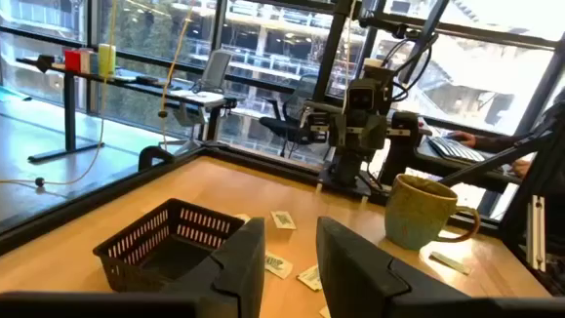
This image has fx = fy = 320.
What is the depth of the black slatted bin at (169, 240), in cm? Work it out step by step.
Real size ≈ 15.8 cm
Edges: (108, 281), (214, 211)
Apparent size = √((214 - 108)² + (281 - 211)²) = 127 px
Distance = focal length × real size / apparent size = 320 × 15.8 / 127 = 39.8 cm
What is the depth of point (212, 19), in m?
3.261
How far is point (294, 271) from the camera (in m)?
0.432
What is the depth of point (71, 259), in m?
0.365
